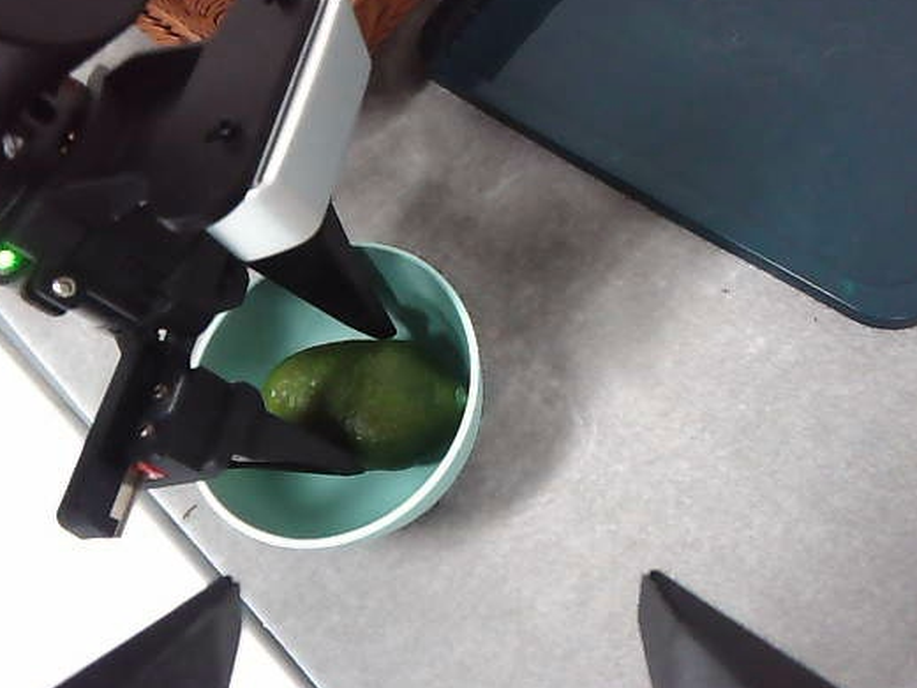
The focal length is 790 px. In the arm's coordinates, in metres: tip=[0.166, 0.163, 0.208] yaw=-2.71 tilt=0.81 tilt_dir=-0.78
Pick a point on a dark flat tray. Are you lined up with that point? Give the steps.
Dark flat tray: pixel (743, 136)
Going straight down, the gripper lands at: (615, 673)
Offset right in the image ≈ 0.068 m
Offset up in the image ≈ 0.211 m
Image right, in the arm's axes = (cos(yaw), sin(yaw)) = (cos(-2.71), sin(-2.71)) = (-0.908, -0.418)
Image up, in the arm's axes = (-sin(yaw), cos(yaw)) = (0.418, -0.908)
Move = offset right · image right + offset up · image up = 0.068 · (-0.908, -0.418) + 0.211 · (0.418, -0.908) = (0.026, -0.220) m
Target = tip + move = (0.166, 0.163) + (0.026, -0.220) = (0.192, -0.057) m
Distance to move = √(0.026² + (-0.220)²) = 0.222 m
Lined up (within 0.02 m)? 0.222 ≥ 0.02, so no
